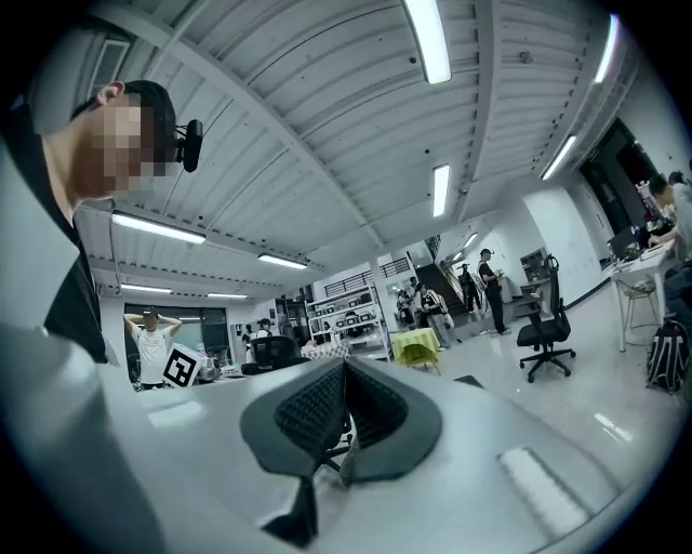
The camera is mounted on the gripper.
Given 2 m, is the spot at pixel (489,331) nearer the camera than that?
No.
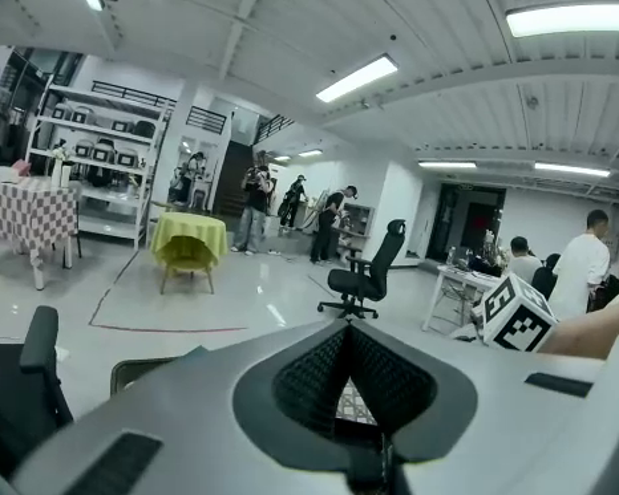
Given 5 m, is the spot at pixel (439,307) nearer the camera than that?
Yes.
